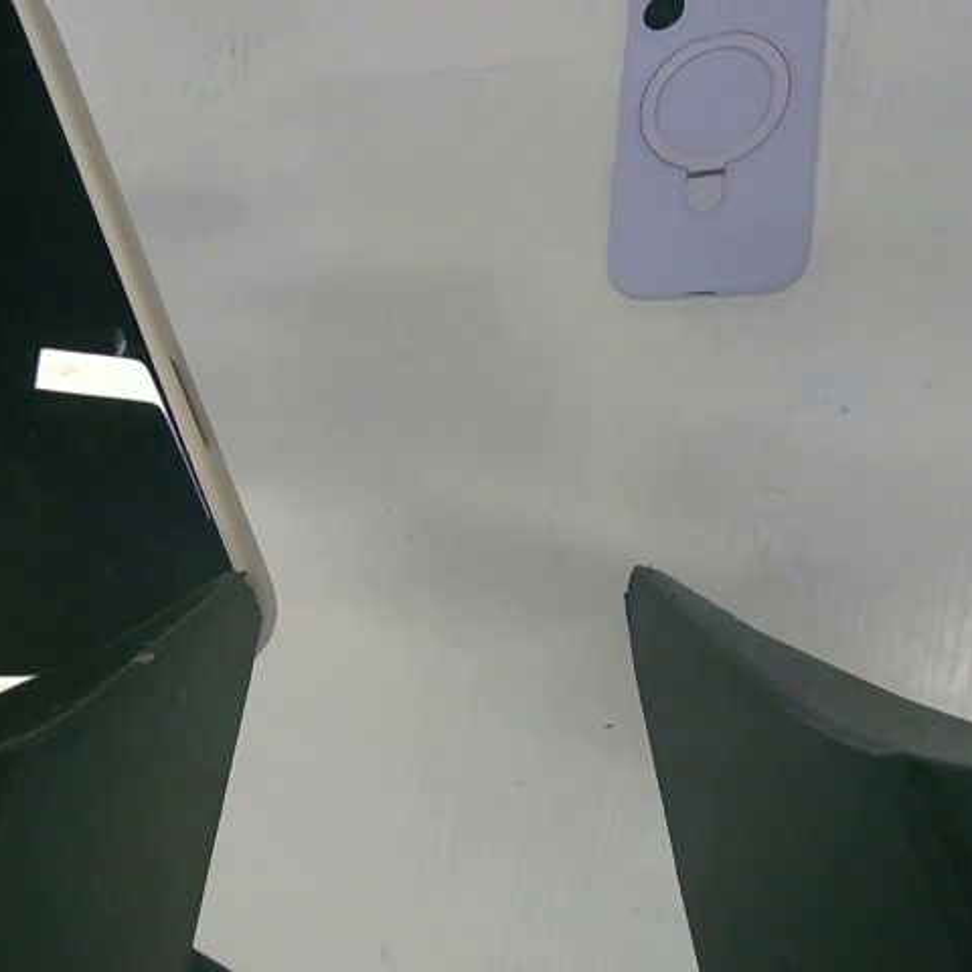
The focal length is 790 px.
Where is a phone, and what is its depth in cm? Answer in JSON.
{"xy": [721, 82], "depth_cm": 30.4}
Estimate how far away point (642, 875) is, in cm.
29.1
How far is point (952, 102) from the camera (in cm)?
27.2
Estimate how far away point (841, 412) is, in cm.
27.8
